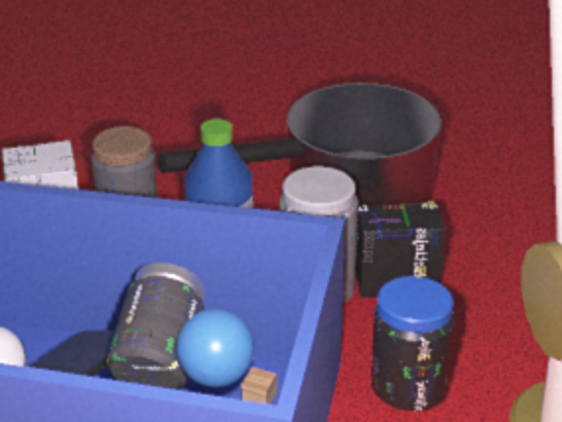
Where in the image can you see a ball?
(215,348)

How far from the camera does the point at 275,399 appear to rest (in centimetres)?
115.1

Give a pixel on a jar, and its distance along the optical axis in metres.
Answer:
(413, 344), 1.094 metres

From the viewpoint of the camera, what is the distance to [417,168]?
1359 millimetres

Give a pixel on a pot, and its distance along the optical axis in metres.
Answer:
[353,133], 1.500 metres

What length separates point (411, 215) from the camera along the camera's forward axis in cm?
125.7

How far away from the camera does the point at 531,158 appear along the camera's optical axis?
4.939ft

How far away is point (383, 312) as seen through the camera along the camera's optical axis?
1.099 metres

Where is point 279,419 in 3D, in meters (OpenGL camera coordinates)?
(-0.002, -0.150, -0.892)

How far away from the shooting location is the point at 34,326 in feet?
4.046

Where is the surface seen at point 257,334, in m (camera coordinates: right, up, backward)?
(-0.023, -0.118, -1.180)

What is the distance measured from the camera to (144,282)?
1077 millimetres

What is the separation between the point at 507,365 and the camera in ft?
3.933
